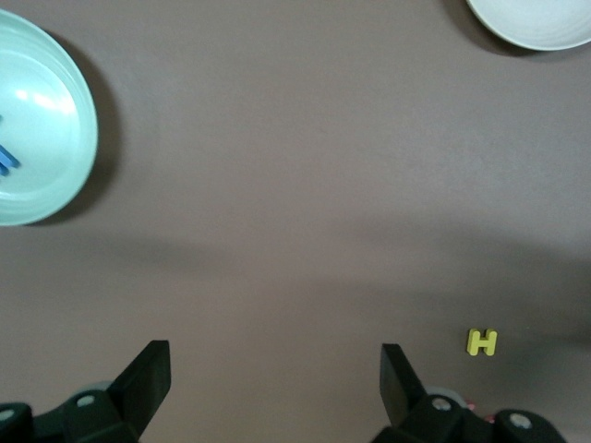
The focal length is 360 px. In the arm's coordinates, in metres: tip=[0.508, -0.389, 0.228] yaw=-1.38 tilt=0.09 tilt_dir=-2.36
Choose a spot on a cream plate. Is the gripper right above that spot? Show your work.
Cream plate: pixel (535, 23)
Going straight down, the gripper lands at: (278, 248)
Error right in the picture ≈ 0.263 m
Error up in the picture ≈ 0.225 m
Picture right, in the arm's axes = (cos(yaw), sin(yaw)) = (cos(-1.38), sin(-1.38)) = (0.190, -0.982)
Picture up, in the arm's axes = (-sin(yaw), cos(yaw)) = (0.982, 0.190)
Move = error right × picture right + error up × picture up = 0.263 × (0.190, -0.982) + 0.225 × (0.982, 0.190) = (0.271, -0.216) m
New position = tip + move = (0.508, -0.389) + (0.271, -0.216) = (0.779, -0.605) m
Length of the move = √(0.271² + (-0.216)²) = 0.347 m
Lined up (within 0.02 m)? 0.347 ≥ 0.02, so no
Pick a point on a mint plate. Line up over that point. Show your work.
Mint plate: pixel (55, 120)
Going straight down, the gripper lands at: (278, 248)
Error right in the picture ≈ -0.216 m
Error up in the picture ≈ 0.140 m
Picture right, in the arm's axes = (cos(yaw), sin(yaw)) = (cos(-1.38), sin(-1.38)) = (0.190, -0.982)
Picture up, in the arm's axes = (-sin(yaw), cos(yaw)) = (0.982, 0.190)
Move = error right × picture right + error up × picture up = -0.216 × (0.190, -0.982) + 0.140 × (0.982, 0.190) = (0.096, 0.239) m
New position = tip + move = (0.508, -0.389) + (0.096, 0.239) = (0.604, -0.150) m
Length of the move = √(0.096² + 0.239²) = 0.258 m
Lined up to begin with (within 0.02 m)? 0.258 ≥ 0.02, so no
